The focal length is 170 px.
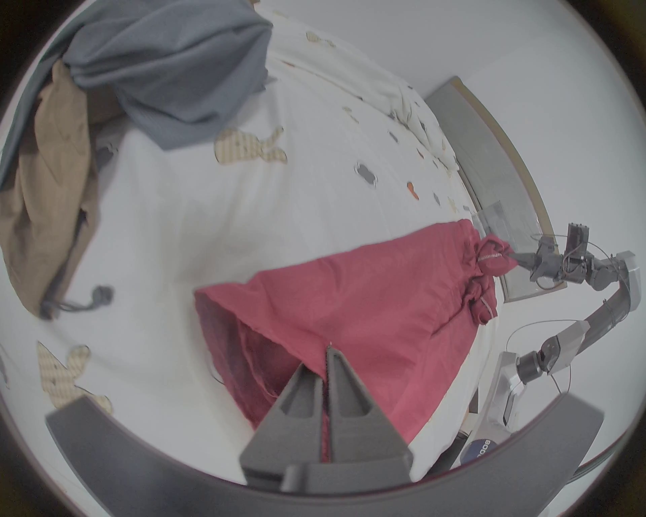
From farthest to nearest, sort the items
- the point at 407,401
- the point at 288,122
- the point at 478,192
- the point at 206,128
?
the point at 478,192, the point at 288,122, the point at 407,401, the point at 206,128

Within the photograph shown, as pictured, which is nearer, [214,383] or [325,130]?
[214,383]

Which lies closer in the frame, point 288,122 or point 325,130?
point 288,122

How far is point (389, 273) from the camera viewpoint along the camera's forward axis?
176 millimetres

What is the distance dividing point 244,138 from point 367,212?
6.44 inches

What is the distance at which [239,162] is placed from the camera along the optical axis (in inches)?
5.30

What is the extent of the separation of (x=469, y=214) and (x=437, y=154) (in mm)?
284

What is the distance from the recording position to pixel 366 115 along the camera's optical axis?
33.7 centimetres

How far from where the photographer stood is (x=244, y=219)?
4.99 inches

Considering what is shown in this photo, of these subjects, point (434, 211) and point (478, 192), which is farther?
point (478, 192)

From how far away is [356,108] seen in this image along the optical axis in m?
0.323

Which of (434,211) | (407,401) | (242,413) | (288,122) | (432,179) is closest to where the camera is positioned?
(242,413)

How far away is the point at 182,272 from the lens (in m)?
0.094

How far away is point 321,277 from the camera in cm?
13.4

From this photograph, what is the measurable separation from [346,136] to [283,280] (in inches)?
10.15

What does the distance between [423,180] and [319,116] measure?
304 millimetres

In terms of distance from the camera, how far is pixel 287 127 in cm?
17.9

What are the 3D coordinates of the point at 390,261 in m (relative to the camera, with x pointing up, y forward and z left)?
(-0.002, 0.182, -0.073)

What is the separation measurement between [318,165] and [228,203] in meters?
0.117

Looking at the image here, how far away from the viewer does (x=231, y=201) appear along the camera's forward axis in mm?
124

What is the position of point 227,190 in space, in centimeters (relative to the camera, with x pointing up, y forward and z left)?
(5.5, 12.3, 7.6)

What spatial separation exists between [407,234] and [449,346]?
0.609ft

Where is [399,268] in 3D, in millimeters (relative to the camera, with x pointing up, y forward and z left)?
(-10, 187, -86)
